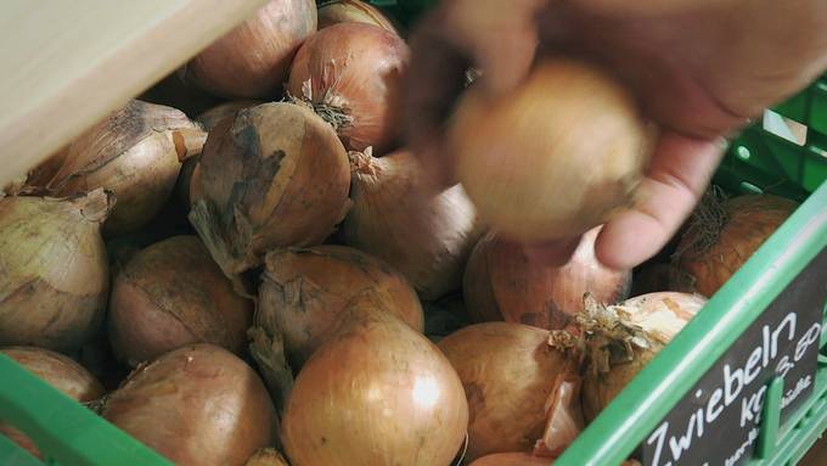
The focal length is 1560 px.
Q1. Please tell me whether the large onion at pixel column 551, row 151 or point column 313, row 167 is farther from the camera.
[A] point column 313, row 167
[B] the large onion at pixel column 551, row 151
A1. [A]

Q2. Give an estimate of the distance between point column 411, row 382 and the large onion at pixel column 551, row 151.
[A] 0.165 meters
[B] 0.266 meters
A2. [A]

Q3. What distance separates point column 411, row 382 from the camera?
[A] 0.400 meters
[B] 0.114 meters
[C] 0.213 meters
[D] 0.750 meters
A3. [D]

Q4. checking depth order, point column 656, row 331 or point column 68, row 50 nearer the camera?
[A] point column 68, row 50
[B] point column 656, row 331
A4. [A]

Q5. What is the direct line distance between point column 68, row 50 and point column 313, row 167?
[A] 0.422 meters
[B] 0.865 meters
A5. [A]

